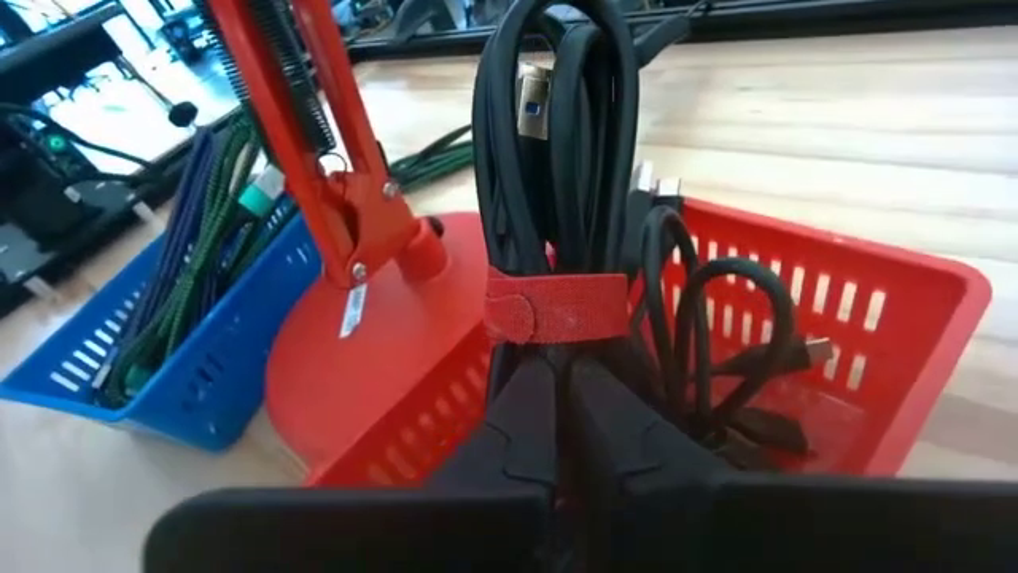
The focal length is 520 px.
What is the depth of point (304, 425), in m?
0.21
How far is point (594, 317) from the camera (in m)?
0.10
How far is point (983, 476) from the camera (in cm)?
14.6
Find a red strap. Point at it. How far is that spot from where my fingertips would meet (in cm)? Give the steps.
Where the fingertips would meet: pixel (555, 378), depth ≈ 10.9 cm
Red strap: pixel (557, 303), depth ≈ 10.2 cm
Ahead = object depth − fingertip depth = 10.2 − 10.9 = -0.7 cm
Right of the fingertips ≈ 0.0 cm
Down from the fingertips ≈ -1.6 cm
Total distance = √(ahead² + right² + down²) = √((-0.7)² + 0.0² + (-1.6)²) = 1.7 cm
